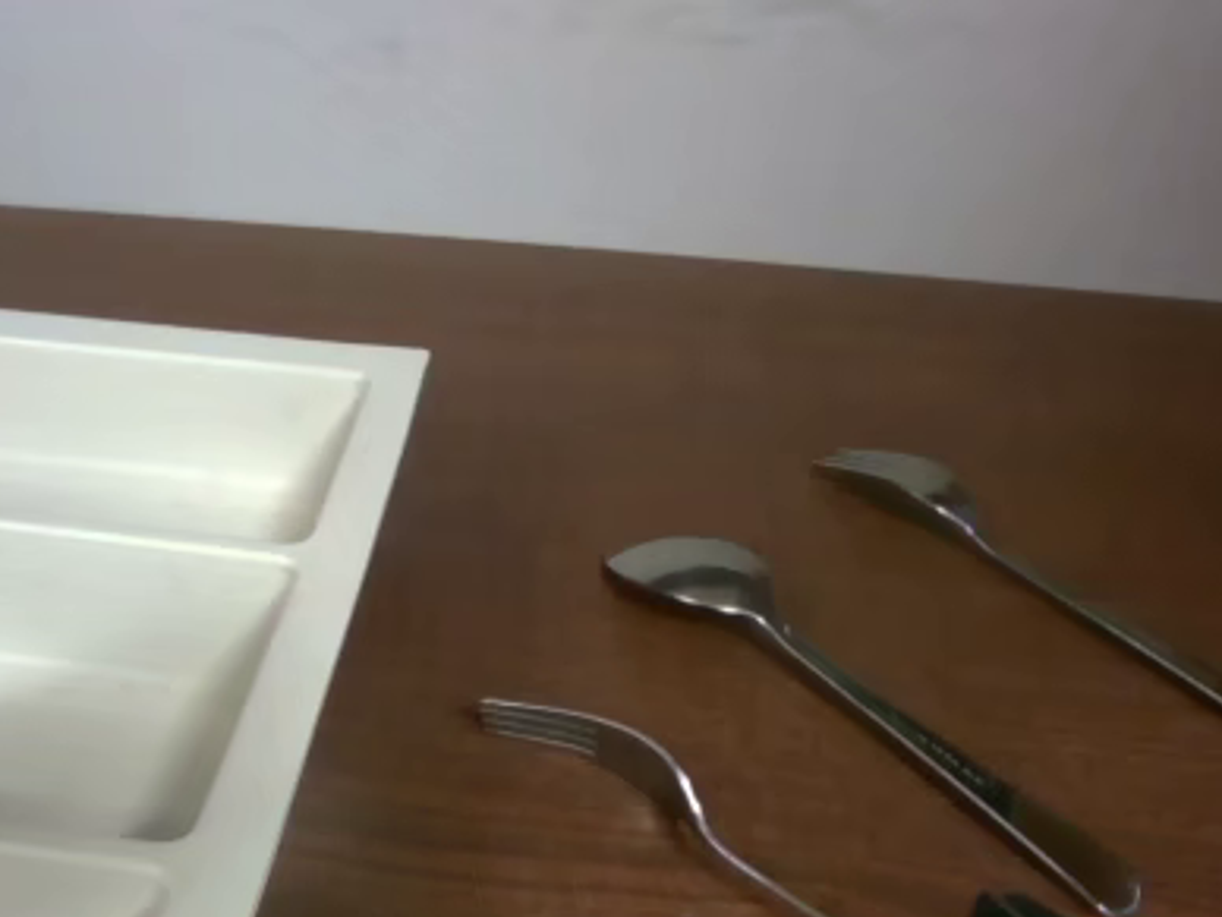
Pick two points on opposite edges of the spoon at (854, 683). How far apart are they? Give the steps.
Physical span ≈ 17.8 cm
Edge pixels: (646, 542), (1136, 875)
Span in the image = √((1136 − 646)² + (875 − 542)²) = 592 px
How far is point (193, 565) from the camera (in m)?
0.301
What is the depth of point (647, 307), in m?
0.534
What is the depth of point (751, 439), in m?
0.440
